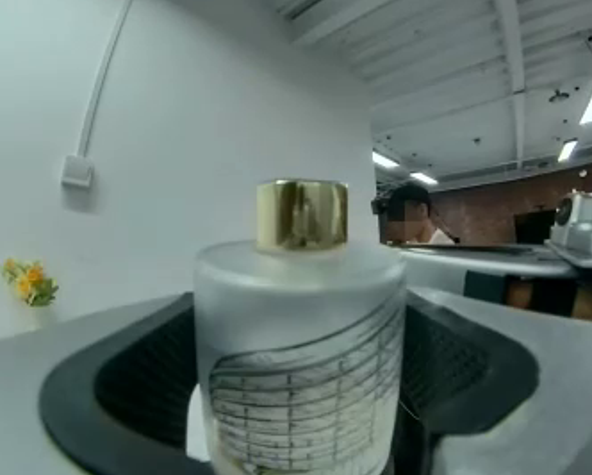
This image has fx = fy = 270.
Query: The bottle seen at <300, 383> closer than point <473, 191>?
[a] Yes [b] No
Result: a
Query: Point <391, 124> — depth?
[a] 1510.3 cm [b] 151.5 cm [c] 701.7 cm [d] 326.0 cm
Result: d
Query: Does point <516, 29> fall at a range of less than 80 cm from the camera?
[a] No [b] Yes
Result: a
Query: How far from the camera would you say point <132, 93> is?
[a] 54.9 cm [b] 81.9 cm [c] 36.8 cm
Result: b
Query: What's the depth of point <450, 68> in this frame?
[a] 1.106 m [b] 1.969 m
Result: b
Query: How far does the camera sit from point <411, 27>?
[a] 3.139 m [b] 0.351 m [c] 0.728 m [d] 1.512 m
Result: d
